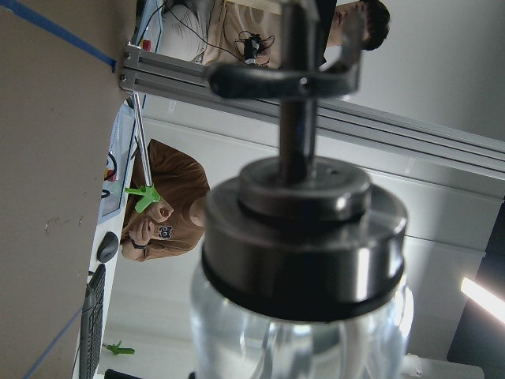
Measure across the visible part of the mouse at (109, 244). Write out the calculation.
Physical size ≈ 8.8 cm
Opposite edges: (101, 262), (114, 234)
Size in the image = √((114 - 101)² + (262 - 234)²) = 31 px
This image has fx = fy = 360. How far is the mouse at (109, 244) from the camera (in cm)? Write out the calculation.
Depth = focal length · physical size / size in the image = 360 · 8.8 / 31 = 102.2 cm
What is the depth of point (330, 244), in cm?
19.0
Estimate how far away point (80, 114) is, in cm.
43.7
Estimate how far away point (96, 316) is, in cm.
109.5
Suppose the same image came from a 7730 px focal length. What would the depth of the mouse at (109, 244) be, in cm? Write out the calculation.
Depth = focal length · physical size / size in the image = 7730 · 8.8 / 31 = 2194.3 cm
